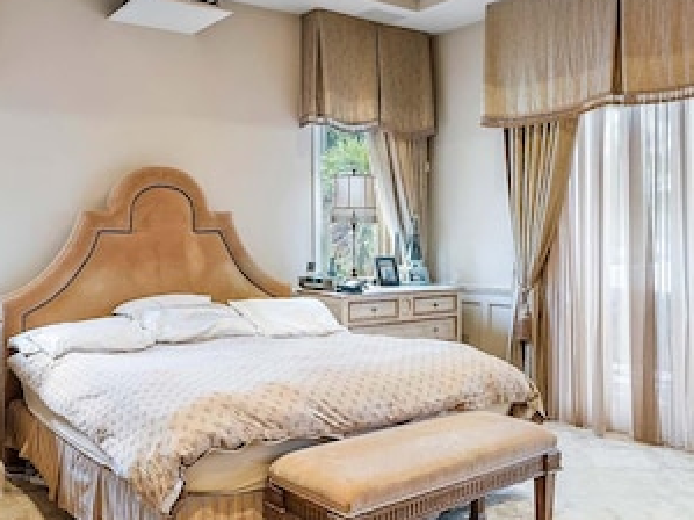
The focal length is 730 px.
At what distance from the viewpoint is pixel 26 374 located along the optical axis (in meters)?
3.42

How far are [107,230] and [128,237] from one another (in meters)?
0.13

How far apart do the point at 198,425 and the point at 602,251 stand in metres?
3.13

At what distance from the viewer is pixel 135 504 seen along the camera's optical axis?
2491 mm

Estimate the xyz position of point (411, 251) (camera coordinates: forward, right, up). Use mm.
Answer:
(5430, 464, 66)

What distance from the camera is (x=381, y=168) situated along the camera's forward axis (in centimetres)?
536

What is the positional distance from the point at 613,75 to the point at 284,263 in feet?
7.68

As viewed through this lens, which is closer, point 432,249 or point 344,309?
point 344,309

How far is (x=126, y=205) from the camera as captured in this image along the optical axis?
412 cm

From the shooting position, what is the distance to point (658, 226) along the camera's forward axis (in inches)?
172

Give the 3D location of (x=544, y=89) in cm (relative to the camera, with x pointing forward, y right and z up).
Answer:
(468, 123, 108)

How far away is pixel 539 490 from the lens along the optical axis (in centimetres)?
291

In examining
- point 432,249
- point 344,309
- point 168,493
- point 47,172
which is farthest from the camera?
point 432,249

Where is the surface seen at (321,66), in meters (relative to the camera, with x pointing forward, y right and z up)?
(4.91, -0.18, 1.32)

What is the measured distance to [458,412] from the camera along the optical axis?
10.4 ft

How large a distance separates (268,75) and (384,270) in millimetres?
1574

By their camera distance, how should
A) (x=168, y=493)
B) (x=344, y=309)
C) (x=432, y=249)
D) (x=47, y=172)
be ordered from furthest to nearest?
1. (x=432, y=249)
2. (x=344, y=309)
3. (x=47, y=172)
4. (x=168, y=493)

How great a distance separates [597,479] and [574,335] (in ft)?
4.04

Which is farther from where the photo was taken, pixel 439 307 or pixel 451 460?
pixel 439 307

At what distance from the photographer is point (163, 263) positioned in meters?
4.25

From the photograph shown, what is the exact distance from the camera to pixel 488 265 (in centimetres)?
534

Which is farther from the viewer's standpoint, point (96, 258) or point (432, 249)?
point (432, 249)

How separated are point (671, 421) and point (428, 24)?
3080 mm
